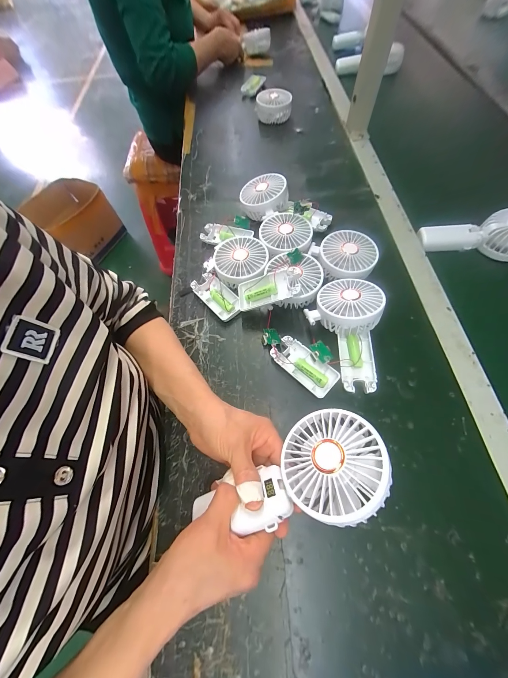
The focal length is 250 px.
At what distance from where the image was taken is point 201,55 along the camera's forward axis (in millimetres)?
858

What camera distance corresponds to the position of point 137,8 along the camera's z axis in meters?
0.594

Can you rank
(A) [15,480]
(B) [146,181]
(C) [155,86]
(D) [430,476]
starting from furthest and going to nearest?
(B) [146,181]
(C) [155,86]
(D) [430,476]
(A) [15,480]

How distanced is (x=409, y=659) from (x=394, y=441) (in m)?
0.187

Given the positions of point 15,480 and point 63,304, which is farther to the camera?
point 63,304

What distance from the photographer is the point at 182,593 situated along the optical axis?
17.3cm

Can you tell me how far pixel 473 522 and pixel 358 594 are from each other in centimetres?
14.4

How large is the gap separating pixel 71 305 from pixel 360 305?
0.311 m

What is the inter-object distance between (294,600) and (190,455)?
17.8 centimetres

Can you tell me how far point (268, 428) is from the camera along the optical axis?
244mm

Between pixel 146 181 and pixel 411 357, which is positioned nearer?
pixel 411 357

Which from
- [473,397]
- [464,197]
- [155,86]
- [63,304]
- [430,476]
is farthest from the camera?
[464,197]

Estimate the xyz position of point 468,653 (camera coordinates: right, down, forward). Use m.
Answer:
(0.196, 0.287, 0.221)

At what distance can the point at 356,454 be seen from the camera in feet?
0.636

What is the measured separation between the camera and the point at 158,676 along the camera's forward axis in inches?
9.07

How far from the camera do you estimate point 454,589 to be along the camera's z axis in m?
0.241

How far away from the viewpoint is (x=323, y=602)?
0.243m

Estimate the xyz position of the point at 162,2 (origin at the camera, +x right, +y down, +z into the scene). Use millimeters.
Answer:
(-219, -811, 613)

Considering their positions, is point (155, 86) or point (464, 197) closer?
point (155, 86)

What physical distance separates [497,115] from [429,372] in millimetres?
759

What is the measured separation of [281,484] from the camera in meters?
0.217

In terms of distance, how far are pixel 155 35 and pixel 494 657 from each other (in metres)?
1.199

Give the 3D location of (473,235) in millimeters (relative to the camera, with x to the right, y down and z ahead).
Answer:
(374, -174, 418)
